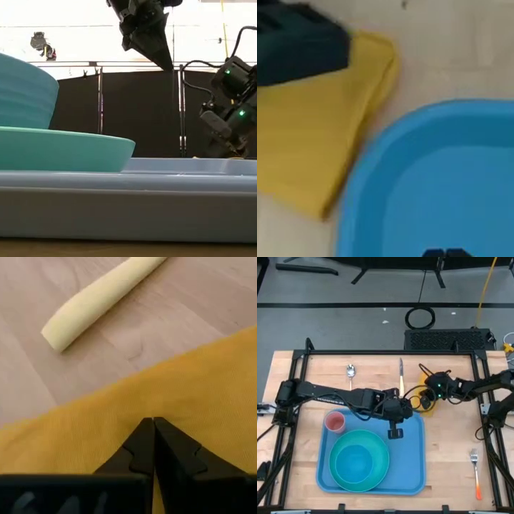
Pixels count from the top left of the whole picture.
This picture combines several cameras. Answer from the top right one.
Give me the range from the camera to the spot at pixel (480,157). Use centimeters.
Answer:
Close to 26.0 centimeters.
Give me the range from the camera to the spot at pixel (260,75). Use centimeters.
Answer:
Close to 18.9 centimeters.
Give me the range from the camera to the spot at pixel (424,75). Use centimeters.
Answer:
Close to 28.3 centimeters.
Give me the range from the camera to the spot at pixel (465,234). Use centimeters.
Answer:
Close to 24.8 centimeters.
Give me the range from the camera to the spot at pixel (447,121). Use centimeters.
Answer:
Close to 25.2 centimeters.
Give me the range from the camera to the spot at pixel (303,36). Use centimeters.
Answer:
Close to 19.5 centimeters.
